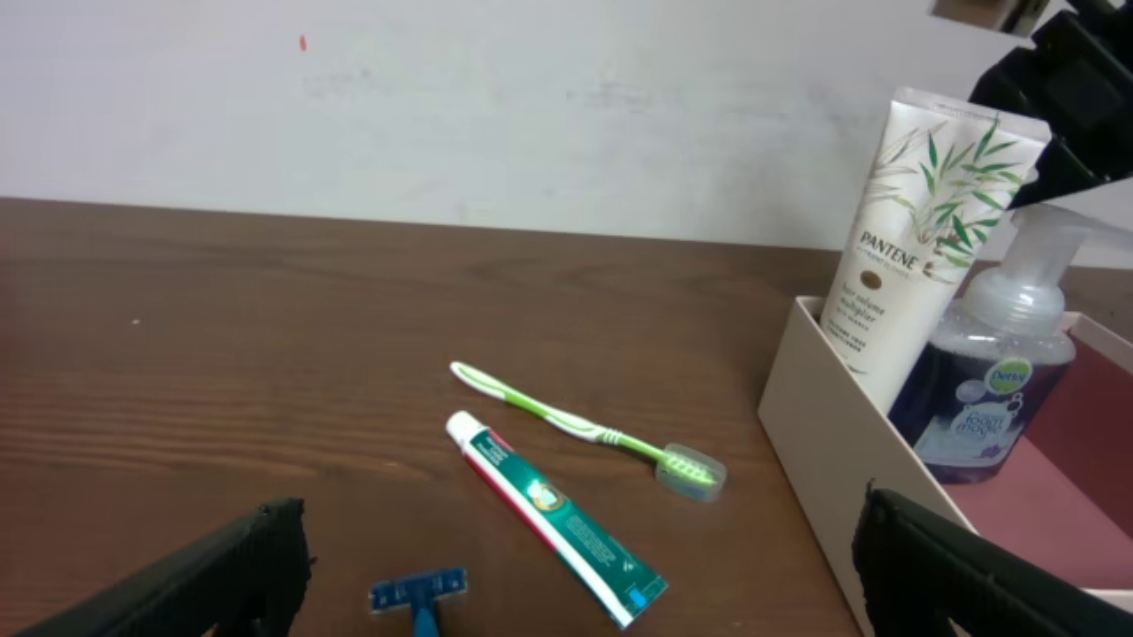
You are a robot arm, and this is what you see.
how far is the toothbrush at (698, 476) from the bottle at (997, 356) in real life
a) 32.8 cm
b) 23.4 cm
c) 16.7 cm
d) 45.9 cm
c

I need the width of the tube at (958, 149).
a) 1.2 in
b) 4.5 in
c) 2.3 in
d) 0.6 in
c

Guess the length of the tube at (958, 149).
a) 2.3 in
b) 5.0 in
b

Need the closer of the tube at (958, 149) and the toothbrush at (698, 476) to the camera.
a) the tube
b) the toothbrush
a

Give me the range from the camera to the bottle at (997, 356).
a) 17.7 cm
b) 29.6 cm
b

